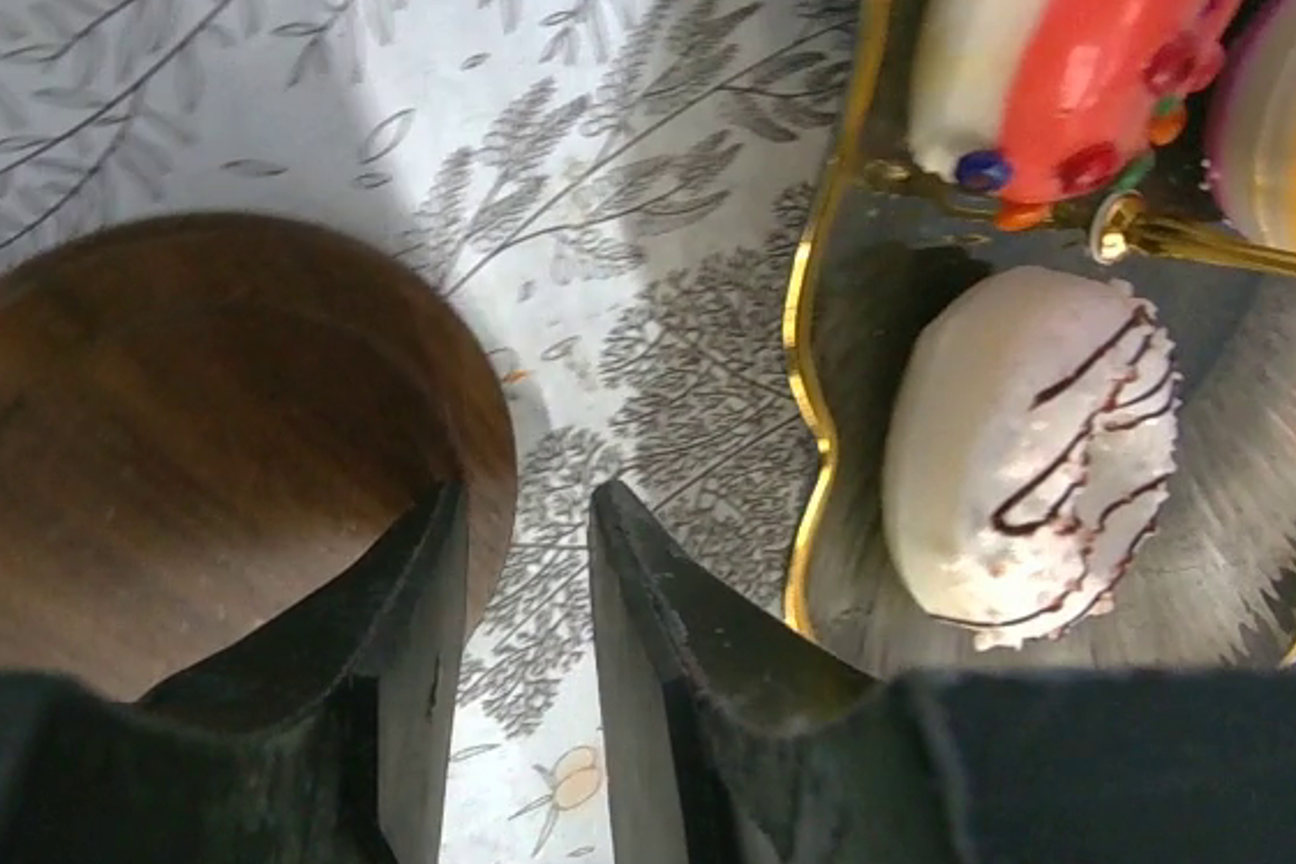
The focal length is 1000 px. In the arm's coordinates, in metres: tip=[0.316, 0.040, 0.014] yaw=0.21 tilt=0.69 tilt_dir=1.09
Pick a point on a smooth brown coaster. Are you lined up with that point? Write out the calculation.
Smooth brown coaster: pixel (165, 426)
Going straight down, the gripper lands at: (497, 477)
Gap right in the picture ≈ -0.048 m
Gap up in the picture ≈ 0.019 m
Picture right, in the arm's axes = (cos(yaw), sin(yaw)) = (cos(0.21), sin(0.21)) = (0.978, 0.208)
Picture up, in the arm's axes = (-sin(yaw), cos(yaw)) = (-0.208, 0.978)
Move = gap right × picture right + gap up × picture up = -0.048 × (0.978, 0.208) + 0.019 × (-0.208, 0.978) = (-0.051, 0.009) m
Goal = tip + move = (0.316, 0.040) + (-0.051, 0.009) = (0.265, 0.049) m
Distance to move = √((-0.051)² + 0.009²) = 0.052 m
Lined up (within 0.02 m)? 0.052 ≥ 0.02, so no
